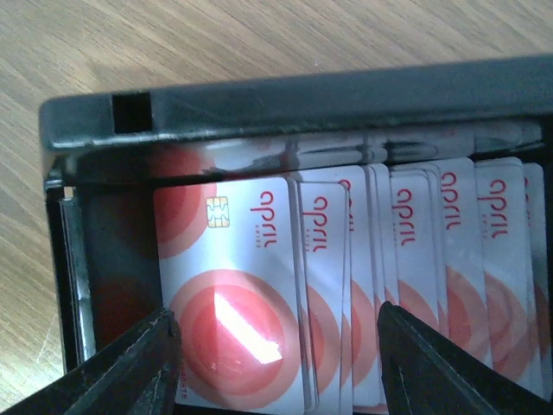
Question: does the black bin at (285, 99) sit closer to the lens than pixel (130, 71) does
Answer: yep

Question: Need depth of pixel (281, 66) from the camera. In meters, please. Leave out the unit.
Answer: 0.132

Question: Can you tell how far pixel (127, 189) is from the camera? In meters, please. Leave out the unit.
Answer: 0.104

